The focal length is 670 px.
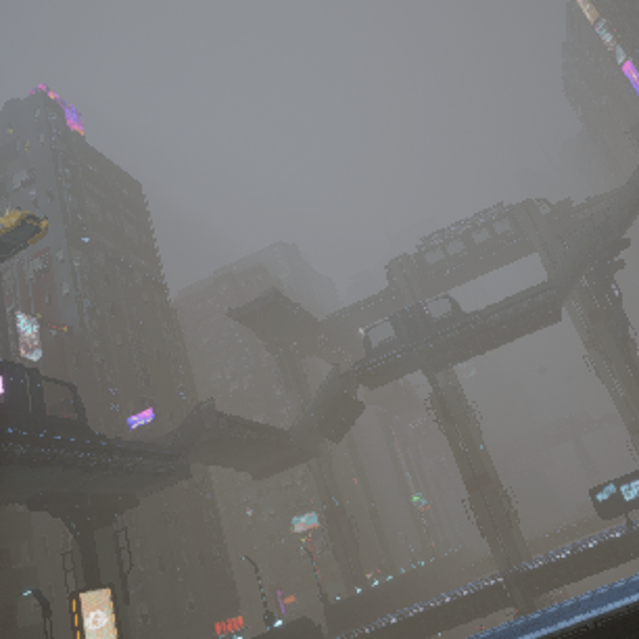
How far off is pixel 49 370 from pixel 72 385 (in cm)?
2146

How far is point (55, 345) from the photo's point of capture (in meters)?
53.0

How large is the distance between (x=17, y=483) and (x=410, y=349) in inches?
1296

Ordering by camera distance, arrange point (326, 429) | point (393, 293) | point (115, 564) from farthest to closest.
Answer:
1. point (393, 293)
2. point (326, 429)
3. point (115, 564)

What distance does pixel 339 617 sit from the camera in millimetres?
54303

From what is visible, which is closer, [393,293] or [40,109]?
[40,109]

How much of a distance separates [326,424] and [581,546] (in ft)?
73.6

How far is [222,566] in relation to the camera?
58.8 m

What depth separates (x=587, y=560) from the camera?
44167 millimetres

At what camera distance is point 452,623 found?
46.4 m

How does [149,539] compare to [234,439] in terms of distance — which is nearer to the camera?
[234,439]

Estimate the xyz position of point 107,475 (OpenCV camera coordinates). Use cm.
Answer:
(-1004, 726, 3437)

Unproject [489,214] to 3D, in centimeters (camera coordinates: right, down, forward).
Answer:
(2050, -1282, 7709)

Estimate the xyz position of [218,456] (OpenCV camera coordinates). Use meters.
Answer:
(-7.18, 9.76, 51.70)

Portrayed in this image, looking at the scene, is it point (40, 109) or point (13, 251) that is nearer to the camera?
point (13, 251)

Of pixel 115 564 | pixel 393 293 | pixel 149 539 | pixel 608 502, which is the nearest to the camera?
pixel 115 564

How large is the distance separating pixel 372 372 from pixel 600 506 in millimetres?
20917

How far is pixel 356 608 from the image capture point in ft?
184

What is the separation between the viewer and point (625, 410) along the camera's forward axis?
64078mm

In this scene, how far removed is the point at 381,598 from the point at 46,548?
2961cm

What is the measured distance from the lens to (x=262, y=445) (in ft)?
176

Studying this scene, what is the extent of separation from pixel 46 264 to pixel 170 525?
22.7m

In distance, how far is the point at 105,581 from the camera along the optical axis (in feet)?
113
